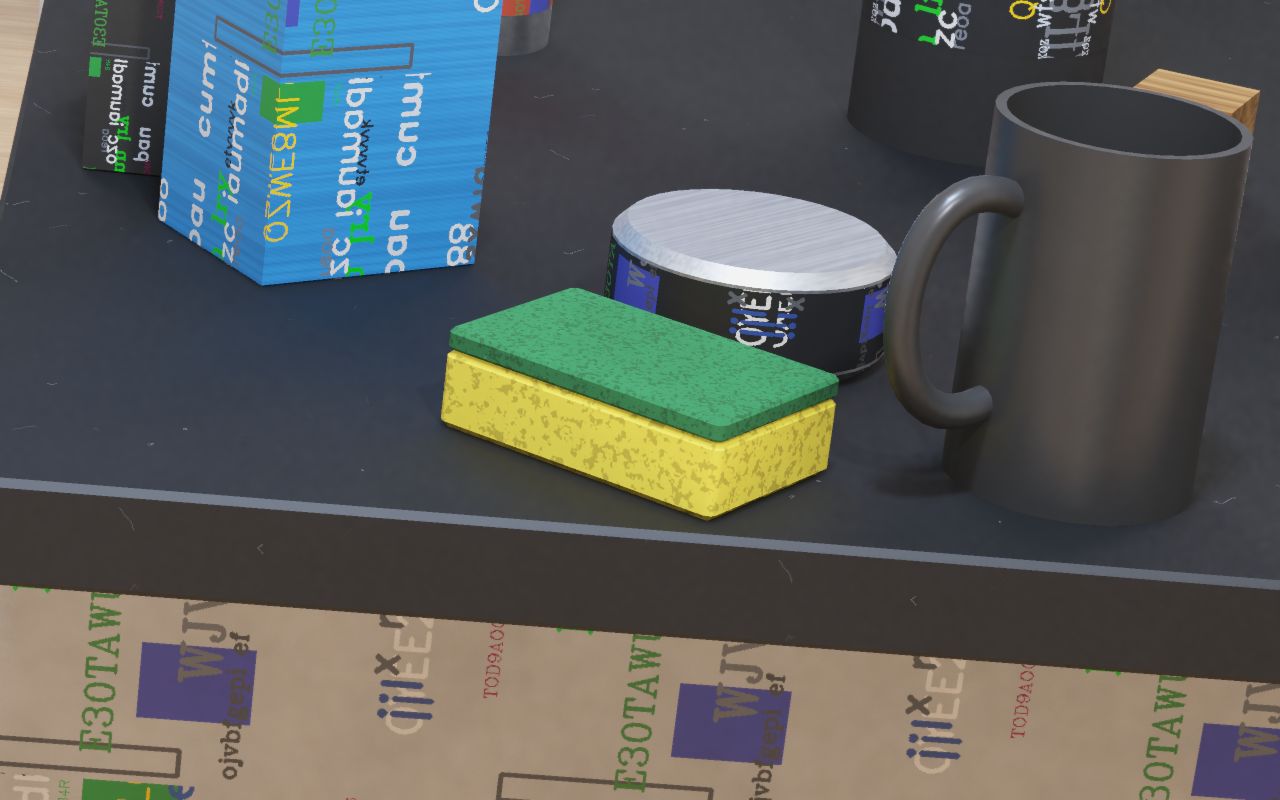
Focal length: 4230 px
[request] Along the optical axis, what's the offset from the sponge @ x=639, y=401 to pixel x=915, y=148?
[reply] Close to 34.8 centimeters.
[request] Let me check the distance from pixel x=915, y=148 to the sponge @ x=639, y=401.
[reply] The distance is about 37.2 centimeters.
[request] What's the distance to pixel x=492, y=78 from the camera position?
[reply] Depth: 127.8 centimeters.
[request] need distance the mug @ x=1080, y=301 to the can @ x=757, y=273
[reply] Close to 11.8 centimeters.
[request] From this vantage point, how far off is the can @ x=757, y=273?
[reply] Maybe 121.3 centimeters.
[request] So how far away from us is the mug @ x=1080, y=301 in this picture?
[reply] Its depth is about 113.0 centimeters.
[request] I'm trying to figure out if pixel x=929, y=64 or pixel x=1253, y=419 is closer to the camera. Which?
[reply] Pixel x=1253, y=419 is closer to the camera.
